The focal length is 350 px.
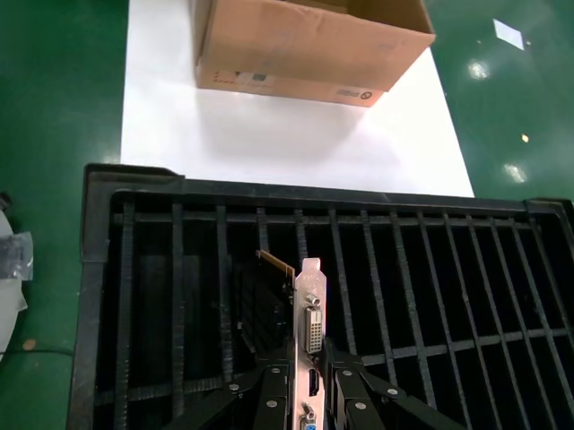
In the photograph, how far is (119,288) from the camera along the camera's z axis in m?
0.278

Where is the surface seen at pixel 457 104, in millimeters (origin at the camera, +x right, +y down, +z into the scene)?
(928, -622, 1917)

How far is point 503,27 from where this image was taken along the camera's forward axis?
241.0 cm

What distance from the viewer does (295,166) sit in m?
0.523

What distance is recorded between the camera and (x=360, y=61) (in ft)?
1.653

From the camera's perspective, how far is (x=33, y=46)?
116.4 cm

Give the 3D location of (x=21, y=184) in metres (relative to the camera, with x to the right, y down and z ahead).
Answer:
(-0.779, -0.094, 1.011)

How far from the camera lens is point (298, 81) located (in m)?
0.528

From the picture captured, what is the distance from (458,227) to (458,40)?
219.4 centimetres

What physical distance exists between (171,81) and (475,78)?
2121 millimetres

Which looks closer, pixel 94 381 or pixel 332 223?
pixel 94 381

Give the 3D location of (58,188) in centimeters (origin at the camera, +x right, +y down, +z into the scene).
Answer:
(-69.2, -8.7, 104.6)

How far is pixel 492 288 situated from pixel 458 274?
6.9 cm

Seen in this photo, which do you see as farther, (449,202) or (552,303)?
(552,303)

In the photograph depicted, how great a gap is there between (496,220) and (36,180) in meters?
1.176

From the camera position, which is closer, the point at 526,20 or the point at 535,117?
the point at 535,117

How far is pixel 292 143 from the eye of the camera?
0.536m

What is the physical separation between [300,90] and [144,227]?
34.9 cm

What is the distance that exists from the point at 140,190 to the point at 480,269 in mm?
387

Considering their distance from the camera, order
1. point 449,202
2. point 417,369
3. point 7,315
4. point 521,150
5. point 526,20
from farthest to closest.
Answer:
point 526,20 > point 521,150 > point 7,315 > point 449,202 > point 417,369

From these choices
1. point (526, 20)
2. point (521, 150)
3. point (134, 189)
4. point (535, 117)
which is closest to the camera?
point (134, 189)

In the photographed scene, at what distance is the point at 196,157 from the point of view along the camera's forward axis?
1.538 ft

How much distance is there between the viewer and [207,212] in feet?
1.054
